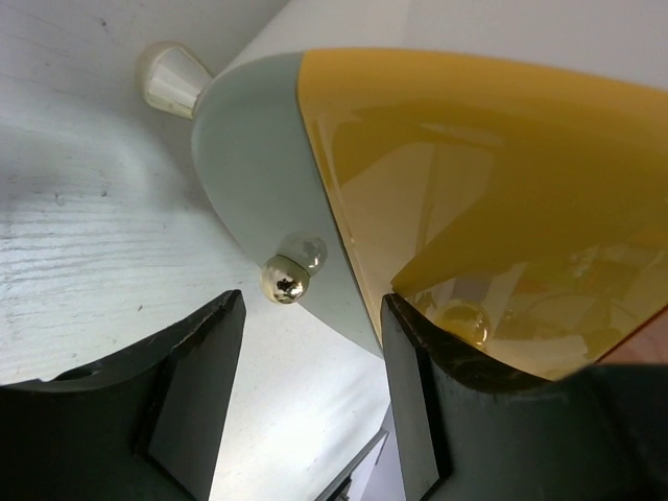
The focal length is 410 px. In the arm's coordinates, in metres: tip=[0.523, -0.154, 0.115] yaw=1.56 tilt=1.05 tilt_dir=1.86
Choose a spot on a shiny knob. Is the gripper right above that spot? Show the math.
Shiny knob: pixel (284, 279)
Going straight down, the gripper lands at: (149, 233)
Offset right in the image ≈ 0.008 m
Offset up in the image ≈ -0.003 m
Image right, in the arm's axes = (cos(yaw), sin(yaw)) = (cos(1.56), sin(1.56)) = (0.011, 1.000)
Image up, in the arm's axes = (-sin(yaw), cos(yaw)) = (-1.000, 0.011)
Move = offset right × image right + offset up × image up = 0.008 × (0.011, 1.000) + (-0.003) × (-1.000, 0.011) = (0.003, 0.008) m
Goal = tip + move = (0.523, -0.154) + (0.003, 0.008) = (0.526, -0.146) m
Length of the move = √(0.003² + 0.008²) = 0.009 m
Lined up (within 0.02 m)? 0.009 < 0.02, so yes
